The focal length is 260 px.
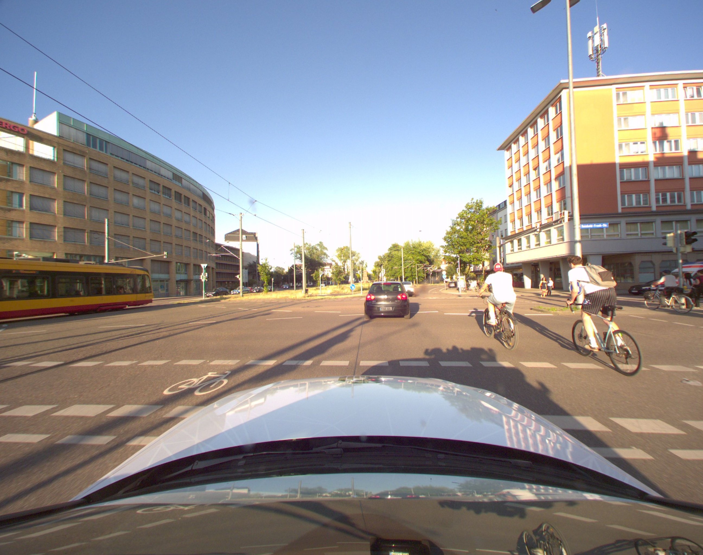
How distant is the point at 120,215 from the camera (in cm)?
4198

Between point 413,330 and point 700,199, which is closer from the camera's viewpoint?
point 413,330

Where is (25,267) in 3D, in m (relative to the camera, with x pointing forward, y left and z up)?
(14.12, 17.78, 0.47)

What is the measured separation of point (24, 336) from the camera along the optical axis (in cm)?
845

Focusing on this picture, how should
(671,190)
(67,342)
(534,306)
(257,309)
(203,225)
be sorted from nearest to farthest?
(67,342) < (534,306) < (257,309) < (671,190) < (203,225)

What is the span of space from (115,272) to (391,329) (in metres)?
21.8

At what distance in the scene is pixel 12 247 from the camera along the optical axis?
31.5 meters

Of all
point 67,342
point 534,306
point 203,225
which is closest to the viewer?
point 67,342

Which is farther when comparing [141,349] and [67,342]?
[67,342]

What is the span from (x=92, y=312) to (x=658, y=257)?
5170 centimetres

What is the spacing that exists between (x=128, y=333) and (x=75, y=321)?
7.40 metres

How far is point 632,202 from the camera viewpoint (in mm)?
28468

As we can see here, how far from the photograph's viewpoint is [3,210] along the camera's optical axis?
31.1 m

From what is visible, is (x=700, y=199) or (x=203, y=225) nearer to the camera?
(x=700, y=199)

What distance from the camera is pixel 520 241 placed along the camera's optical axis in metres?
40.5

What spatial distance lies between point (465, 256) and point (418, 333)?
3640 centimetres

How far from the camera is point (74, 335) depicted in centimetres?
825

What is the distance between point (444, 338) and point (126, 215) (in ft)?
180

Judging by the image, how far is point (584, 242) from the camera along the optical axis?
92.1 ft

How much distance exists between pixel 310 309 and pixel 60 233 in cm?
4304

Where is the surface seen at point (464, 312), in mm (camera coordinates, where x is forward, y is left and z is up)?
(11227, -4628, -1555)

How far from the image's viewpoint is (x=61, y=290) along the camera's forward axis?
15.7 m

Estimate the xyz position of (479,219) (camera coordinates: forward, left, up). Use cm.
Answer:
(3845, -1805, 812)
